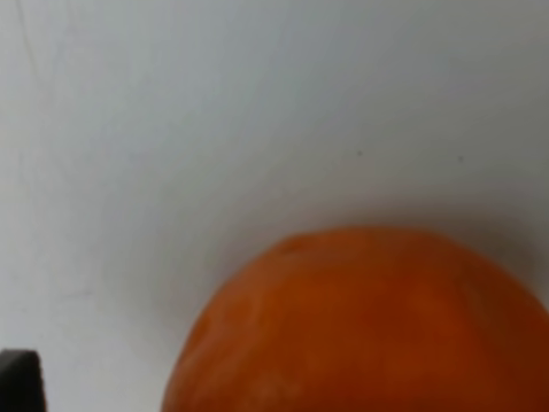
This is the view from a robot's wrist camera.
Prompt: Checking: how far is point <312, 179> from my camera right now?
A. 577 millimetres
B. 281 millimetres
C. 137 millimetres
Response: C.

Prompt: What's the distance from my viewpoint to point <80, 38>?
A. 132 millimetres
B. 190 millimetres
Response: A.

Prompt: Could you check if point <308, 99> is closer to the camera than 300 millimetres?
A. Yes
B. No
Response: A.

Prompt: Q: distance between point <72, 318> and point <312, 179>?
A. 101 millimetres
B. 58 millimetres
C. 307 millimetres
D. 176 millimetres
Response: B.

